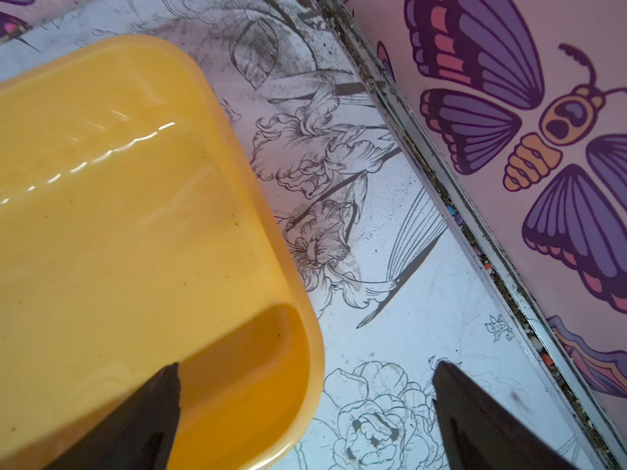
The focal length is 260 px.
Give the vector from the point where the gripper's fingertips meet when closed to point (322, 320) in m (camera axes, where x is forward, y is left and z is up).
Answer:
(0.116, -0.008, -0.015)

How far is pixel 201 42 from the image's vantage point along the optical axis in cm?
24.1

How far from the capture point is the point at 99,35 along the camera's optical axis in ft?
0.79

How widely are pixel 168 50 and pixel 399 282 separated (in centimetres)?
22.7

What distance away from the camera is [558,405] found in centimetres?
20.9

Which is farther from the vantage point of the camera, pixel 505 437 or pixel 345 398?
pixel 345 398

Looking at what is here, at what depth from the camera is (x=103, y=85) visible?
7.23 inches

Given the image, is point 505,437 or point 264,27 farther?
point 264,27

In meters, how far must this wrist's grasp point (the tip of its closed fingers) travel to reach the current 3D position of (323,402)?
0.13

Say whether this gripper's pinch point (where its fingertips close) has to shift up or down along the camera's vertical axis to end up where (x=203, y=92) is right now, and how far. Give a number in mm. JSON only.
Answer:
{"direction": "up", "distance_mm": 132}

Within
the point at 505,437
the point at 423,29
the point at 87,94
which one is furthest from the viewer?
the point at 423,29

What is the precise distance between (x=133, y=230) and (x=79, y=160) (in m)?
0.07

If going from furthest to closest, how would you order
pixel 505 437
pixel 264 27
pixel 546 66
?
pixel 264 27
pixel 546 66
pixel 505 437

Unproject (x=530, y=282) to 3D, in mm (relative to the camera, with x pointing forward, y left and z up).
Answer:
(255, -205, -41)

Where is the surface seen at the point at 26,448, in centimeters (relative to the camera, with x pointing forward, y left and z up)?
(19.1, 21.2, -14.7)

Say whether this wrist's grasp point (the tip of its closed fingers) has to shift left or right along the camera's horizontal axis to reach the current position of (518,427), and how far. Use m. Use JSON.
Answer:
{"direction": "right", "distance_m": 0.053}

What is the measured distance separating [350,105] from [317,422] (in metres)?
0.24

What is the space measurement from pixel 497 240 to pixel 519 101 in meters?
0.13

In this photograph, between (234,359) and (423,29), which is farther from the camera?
(423,29)

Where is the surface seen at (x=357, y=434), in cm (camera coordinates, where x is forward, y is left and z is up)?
(20.3, -3.3, -14.1)

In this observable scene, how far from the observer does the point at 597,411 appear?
0.831 feet

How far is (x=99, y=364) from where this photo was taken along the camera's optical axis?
199mm

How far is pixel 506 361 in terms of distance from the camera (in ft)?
0.70

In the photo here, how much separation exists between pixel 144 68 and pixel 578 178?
0.30 m

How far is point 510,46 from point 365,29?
0.548 ft

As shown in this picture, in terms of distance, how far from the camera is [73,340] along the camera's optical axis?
0.660 ft

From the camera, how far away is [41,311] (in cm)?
20.3
